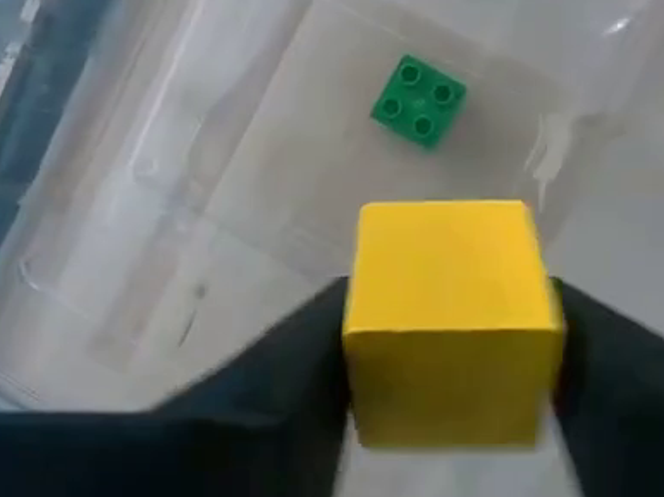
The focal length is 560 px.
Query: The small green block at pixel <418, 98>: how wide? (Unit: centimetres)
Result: 3.4 cm
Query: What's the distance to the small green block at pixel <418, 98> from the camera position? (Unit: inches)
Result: 9.8 in
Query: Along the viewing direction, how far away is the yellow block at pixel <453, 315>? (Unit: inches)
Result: 3.2 in
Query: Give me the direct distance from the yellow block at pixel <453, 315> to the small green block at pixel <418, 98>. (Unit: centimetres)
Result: 17.9 cm
